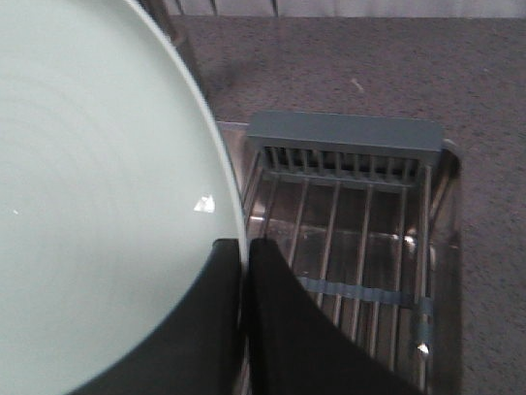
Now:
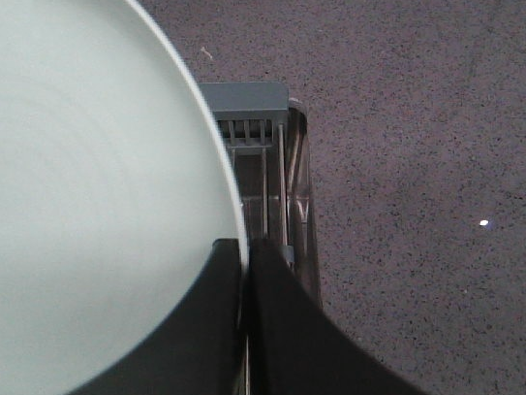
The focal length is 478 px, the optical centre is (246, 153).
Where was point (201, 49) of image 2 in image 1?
[352, 80]
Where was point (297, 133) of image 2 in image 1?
[445, 176]
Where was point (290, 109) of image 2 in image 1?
[443, 150]
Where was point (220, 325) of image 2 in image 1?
on the gripper
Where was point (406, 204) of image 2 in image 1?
out of view
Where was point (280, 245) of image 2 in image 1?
[414, 293]
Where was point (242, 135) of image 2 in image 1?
[382, 171]
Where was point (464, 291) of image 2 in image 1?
out of view
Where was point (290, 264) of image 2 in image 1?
[427, 316]
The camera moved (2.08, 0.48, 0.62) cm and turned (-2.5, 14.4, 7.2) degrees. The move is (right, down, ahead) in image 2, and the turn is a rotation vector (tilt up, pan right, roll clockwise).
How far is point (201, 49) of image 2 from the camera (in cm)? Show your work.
Same point in image 1: (352, 80)
Lens distortion: small
Corrected for the turn = (352, 80) rotated by (2.5, -14.4, -7.2) degrees = (220, 55)
Shift in x = 220 - 201 = 19 px
Pixels from centre = 220 - 246 = -26 px
Depth = (focal length × move right - pixels from centre × move ahead) / shift = (478 × 2.08 - (-26) × 0.62) / 19 = (994.24 - (-16.12)) / 19 = 1010.36 / 19 = 53.2 cm
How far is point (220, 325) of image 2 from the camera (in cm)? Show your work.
Same point in image 1: it moves with the camera, so can't triangulate
Depth ≈ 7.8 cm
